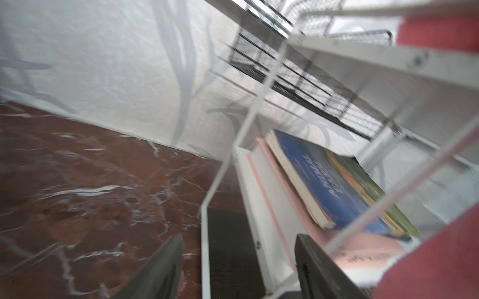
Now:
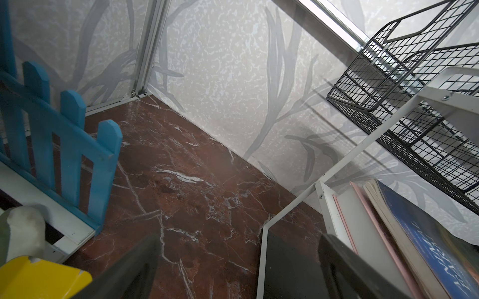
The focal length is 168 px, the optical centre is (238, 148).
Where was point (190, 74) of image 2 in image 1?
[63, 62]
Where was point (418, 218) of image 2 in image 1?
[309, 150]
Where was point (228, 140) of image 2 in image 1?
[147, 131]
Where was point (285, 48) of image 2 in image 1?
[173, 13]
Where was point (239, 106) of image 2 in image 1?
[145, 90]
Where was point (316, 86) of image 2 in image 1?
[219, 52]
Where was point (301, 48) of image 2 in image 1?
[192, 11]
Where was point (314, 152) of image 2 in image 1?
[238, 119]
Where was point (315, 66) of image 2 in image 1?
[212, 30]
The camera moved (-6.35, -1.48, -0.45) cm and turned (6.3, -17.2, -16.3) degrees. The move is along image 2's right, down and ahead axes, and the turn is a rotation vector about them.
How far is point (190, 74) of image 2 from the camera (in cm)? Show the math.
Match in image 1: (63, 62)
Lens distortion: small, but non-square pixels can throw off triangulation
Depth ≈ 48.4 cm
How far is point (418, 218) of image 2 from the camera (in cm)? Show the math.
Match in image 1: (309, 150)
Lens distortion: small
Corrected for the turn = (309, 150) rotated by (-6.3, 17.2, 16.3) degrees = (373, 203)
Shift in x = 373 − 418 = -45 px
Pixels from centre = 373 − 238 = 135 px
Depth = (focal length × move right − pixels from centre × move ahead) / shift = (168 × (-6.35) − 135 × (-0.45)) / (-45) = (-1066.8 − (-60.75)) / (-45) = -1006.05 / (-45) = 22.4 cm
